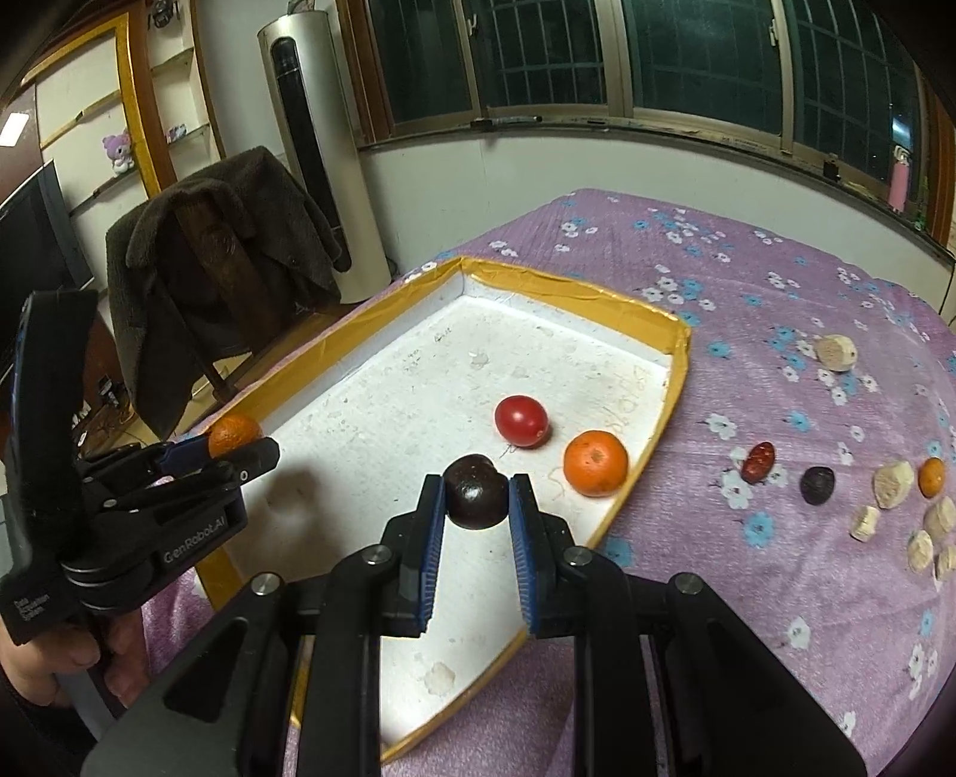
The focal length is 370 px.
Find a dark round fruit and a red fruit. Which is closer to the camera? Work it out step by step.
Dark round fruit: at (476, 489), depth ≈ 11.1 cm
Red fruit: at (519, 416), depth ≈ 20.1 cm
Depths: 11.1 < 20.1
Answer: dark round fruit
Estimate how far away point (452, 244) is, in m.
1.71
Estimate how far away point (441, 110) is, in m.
1.34
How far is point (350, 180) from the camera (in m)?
1.49
